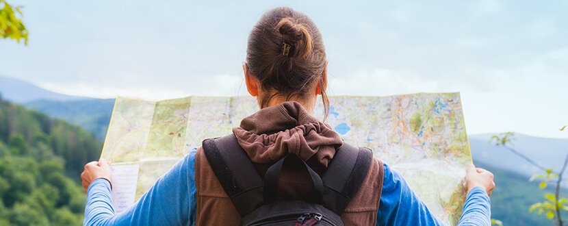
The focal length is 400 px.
[request] Tell me the width of the black backpack strap near (x=235, y=172) in the real world. (in centimeters) Leave out the unit.
[reply] 7.6
[request] Checking: how far is the black backpack strap near (x=235, y=172) from my camera right now? (in centimeters) Leave out the unit.
[reply] 79.3
